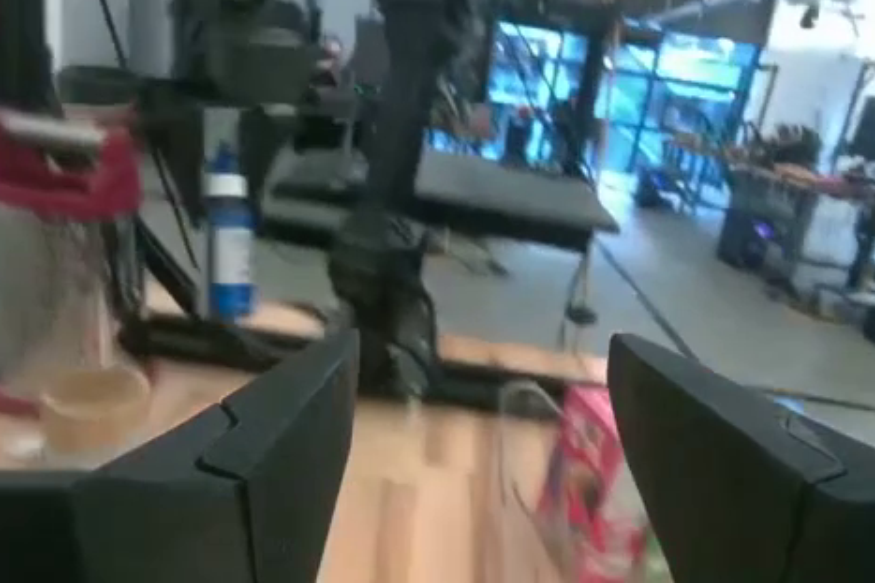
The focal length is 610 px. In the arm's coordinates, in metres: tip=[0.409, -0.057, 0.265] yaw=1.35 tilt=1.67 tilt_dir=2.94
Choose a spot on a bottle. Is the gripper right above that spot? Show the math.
Bottle: at (227, 244)
Going straight down, the gripper lands: below the picture
Error right in the picture ≈ -0.138 m
Error up in the picture ≈ 0.280 m
Picture right, in the arm's axes = (cos(yaw), sin(yaw)) = (cos(1.35), sin(1.35)) = (0.219, 0.976)
Picture up, in the arm's axes = (-sin(yaw), cos(yaw)) = (-0.976, 0.219)
Move = error right · picture right + error up · picture up = -0.138 · (0.219, 0.976) + 0.280 · (-0.976, 0.219) = (-0.304, -0.073) m
Goal = tip + move = (0.409, -0.057) + (-0.304, -0.073) = (0.105, -0.130) m
Distance to move = √((-0.304)² + (-0.073)²) = 0.313 m
Lined up (within 0.02 m)? 0.313 ≥ 0.02, so no
